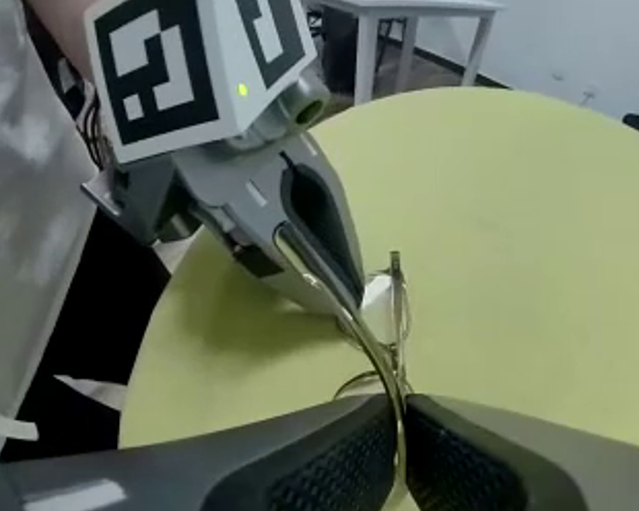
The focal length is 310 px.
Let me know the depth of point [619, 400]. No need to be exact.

~15cm

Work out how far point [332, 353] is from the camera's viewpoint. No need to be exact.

~20cm

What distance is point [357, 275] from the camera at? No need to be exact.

~19cm

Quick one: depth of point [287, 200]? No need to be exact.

~16cm

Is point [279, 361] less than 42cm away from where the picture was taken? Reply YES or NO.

YES

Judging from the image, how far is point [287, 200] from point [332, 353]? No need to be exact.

~10cm

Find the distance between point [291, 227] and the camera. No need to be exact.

~16cm

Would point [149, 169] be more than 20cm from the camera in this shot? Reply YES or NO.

NO

